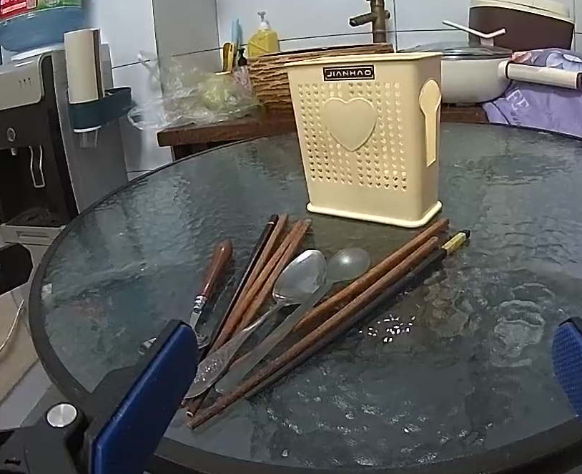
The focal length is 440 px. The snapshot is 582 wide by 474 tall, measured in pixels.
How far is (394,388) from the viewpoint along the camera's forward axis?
0.744 ft

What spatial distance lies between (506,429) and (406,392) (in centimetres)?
5.8

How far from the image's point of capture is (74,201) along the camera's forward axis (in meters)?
1.001

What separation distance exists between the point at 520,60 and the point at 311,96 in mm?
753

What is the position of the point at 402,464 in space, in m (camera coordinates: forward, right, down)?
(0.179, 0.046, 0.106)

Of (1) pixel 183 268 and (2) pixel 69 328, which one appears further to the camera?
(1) pixel 183 268

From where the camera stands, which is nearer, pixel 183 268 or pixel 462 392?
pixel 462 392

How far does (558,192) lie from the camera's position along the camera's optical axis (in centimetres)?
42.1

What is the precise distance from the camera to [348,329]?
280 mm

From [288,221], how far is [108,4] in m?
0.967

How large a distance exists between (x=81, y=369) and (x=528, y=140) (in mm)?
676

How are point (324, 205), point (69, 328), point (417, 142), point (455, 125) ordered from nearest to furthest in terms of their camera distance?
point (69, 328)
point (417, 142)
point (324, 205)
point (455, 125)

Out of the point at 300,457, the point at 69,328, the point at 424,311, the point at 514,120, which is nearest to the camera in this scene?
the point at 300,457

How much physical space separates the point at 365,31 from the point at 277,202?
99.4cm

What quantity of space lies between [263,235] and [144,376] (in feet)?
1.064

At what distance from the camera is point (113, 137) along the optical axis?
3.716 feet

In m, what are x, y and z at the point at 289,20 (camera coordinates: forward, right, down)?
(1.303, -0.024, -0.692)

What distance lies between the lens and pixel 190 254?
1.376 feet

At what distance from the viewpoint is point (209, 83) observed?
1.102 m

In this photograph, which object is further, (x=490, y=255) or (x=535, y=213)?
(x=535, y=213)

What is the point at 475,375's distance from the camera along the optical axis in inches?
8.70

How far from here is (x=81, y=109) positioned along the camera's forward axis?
91.7 cm

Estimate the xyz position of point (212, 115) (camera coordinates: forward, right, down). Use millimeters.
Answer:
(1080, -205, -301)
